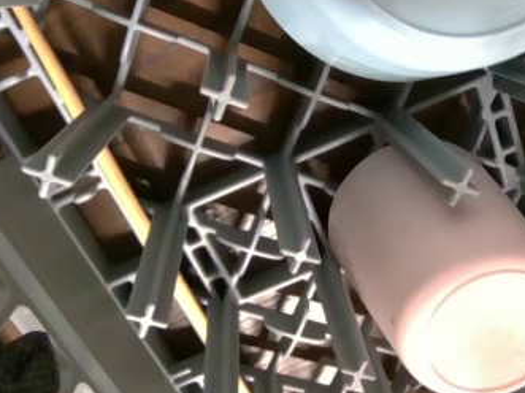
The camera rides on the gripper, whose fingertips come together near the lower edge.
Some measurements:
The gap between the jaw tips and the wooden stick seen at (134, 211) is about 0.152 m.
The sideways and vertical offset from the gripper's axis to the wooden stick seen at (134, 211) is 0.074 m left and 0.033 m down.
